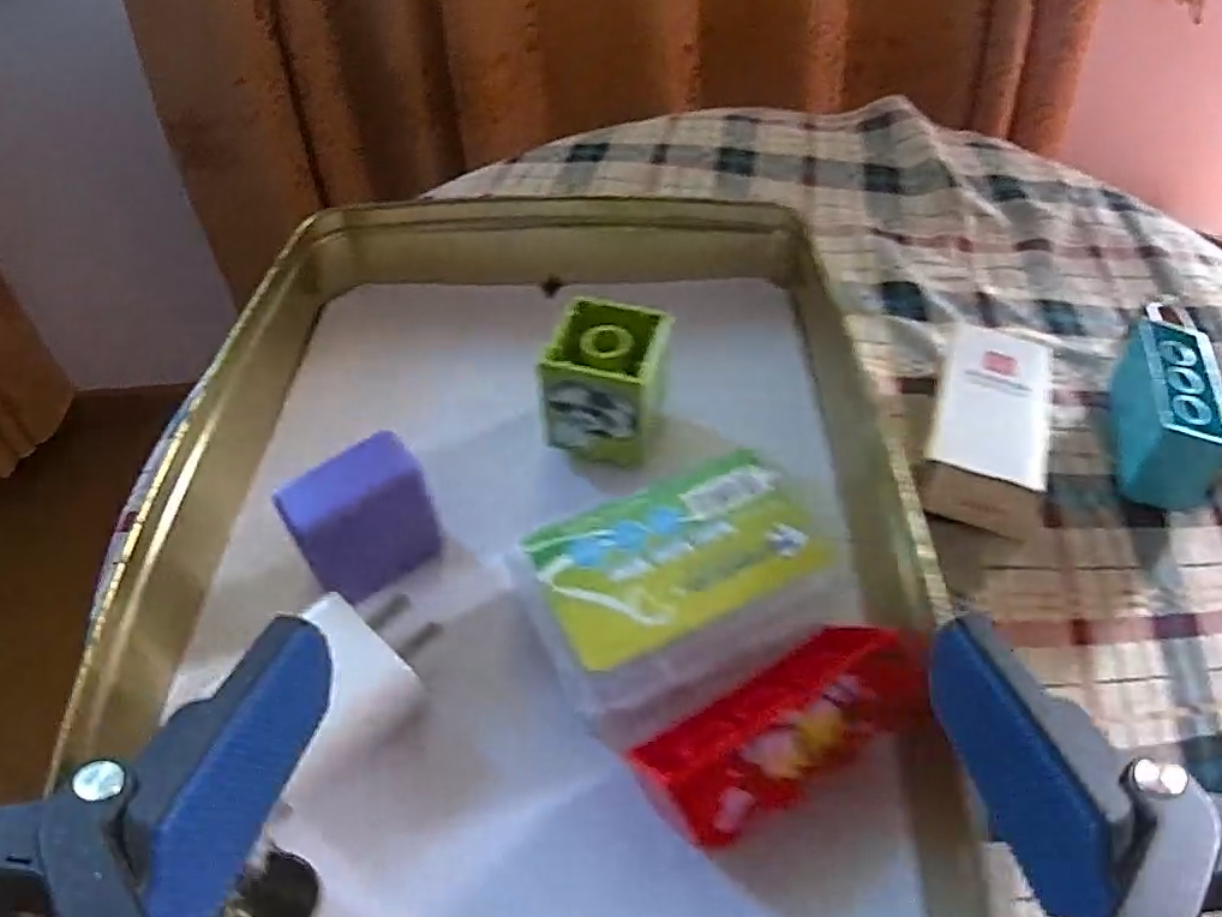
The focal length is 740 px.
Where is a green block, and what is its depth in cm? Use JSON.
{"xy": [604, 359], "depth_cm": 21.0}
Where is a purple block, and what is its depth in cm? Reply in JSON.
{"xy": [358, 516], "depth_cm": 17.8}
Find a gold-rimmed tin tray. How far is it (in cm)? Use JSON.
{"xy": [598, 245], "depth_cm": 28.3}
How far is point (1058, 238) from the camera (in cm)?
32.8
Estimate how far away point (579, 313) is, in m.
0.22
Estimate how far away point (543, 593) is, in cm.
17.4
